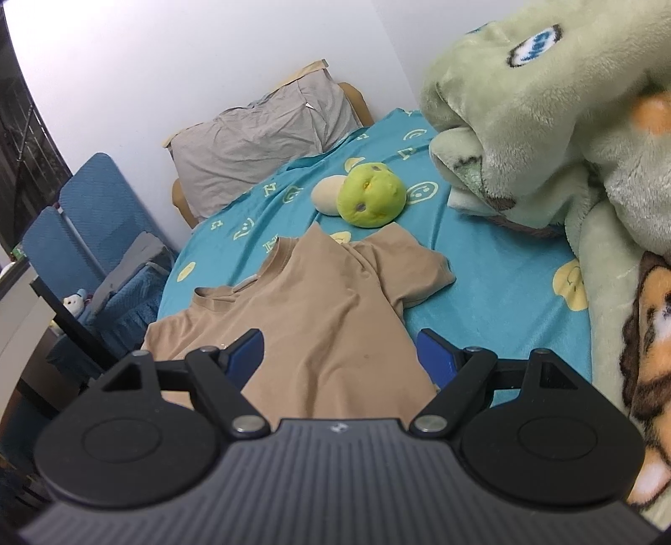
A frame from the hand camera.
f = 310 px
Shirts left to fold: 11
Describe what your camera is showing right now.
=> A tan shirt lies on a bed with a blue smiley-patterned sheet, along with a pillow, a round green plush item and a fuzzy pale green blanket or plush, with a blue chair off to the left.
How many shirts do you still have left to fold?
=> 11 shirts
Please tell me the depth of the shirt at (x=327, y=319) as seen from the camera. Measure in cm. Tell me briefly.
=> 36.1 centimeters or so.
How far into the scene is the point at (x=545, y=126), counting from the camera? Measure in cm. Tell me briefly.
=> It's roughly 17.5 centimeters from the lens.
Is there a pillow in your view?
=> Yes, there is.
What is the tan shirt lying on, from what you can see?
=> The tan shirt is lying on the blue patterned bed sheet.
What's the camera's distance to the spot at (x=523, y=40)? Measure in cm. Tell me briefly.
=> Roughly 21.3 centimeters.
